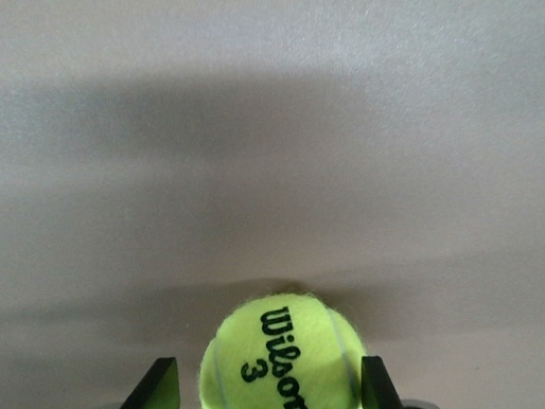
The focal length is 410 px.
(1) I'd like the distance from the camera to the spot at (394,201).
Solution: about 17.3 centimeters
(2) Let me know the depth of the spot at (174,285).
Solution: about 18.9 centimeters
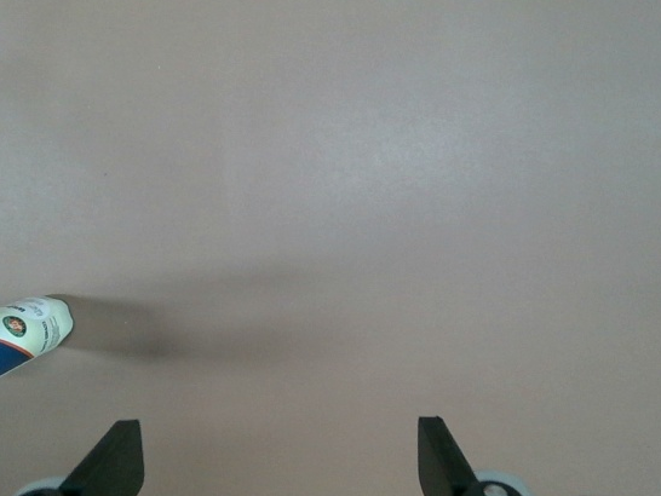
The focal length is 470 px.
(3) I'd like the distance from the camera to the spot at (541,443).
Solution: about 65.1 centimeters
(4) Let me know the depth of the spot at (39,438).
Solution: about 64.0 centimeters
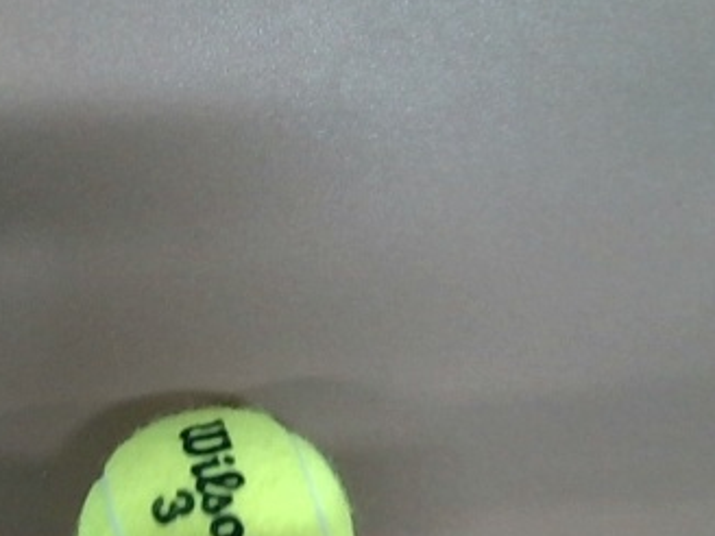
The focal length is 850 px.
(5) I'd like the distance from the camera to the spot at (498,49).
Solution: about 22.4 centimeters
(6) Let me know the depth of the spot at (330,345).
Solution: about 23.0 centimeters
